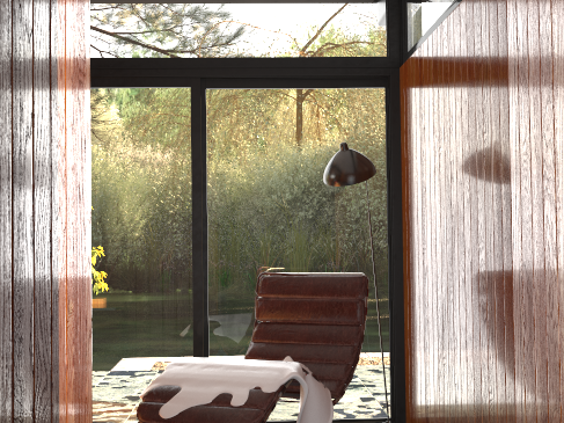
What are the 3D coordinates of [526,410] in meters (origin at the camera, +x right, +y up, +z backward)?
(0.74, -0.61, -3.12)

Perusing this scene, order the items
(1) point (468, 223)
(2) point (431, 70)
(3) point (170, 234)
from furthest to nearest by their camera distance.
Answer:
(3) point (170, 234), (2) point (431, 70), (1) point (468, 223)

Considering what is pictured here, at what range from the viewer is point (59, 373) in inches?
58.8

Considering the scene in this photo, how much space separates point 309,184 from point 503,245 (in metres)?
2.31

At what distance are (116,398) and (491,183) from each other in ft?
9.06

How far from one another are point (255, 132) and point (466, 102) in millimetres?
1890

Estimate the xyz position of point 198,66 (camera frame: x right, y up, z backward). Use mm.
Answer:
(-447, 778, -5517)

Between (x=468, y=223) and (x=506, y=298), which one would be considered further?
(x=468, y=223)

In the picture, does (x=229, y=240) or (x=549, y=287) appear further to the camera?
(x=229, y=240)

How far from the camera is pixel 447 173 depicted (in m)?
4.27

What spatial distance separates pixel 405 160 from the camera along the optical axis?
212 inches

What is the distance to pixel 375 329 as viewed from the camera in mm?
5585

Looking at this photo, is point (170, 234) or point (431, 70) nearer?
point (431, 70)

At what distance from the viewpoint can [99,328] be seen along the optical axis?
18.0 feet

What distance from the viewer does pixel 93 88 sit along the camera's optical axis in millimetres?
5515

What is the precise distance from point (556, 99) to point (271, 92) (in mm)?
2962

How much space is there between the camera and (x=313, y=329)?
492 cm

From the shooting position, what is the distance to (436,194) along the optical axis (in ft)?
14.9

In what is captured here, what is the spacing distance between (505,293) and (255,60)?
2.59 meters

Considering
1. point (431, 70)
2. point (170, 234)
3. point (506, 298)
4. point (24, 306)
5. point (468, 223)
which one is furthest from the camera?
point (170, 234)

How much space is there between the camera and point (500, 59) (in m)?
3.35

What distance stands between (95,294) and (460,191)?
2.30m

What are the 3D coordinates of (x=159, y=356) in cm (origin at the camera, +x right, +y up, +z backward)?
(-65, -77, -549)
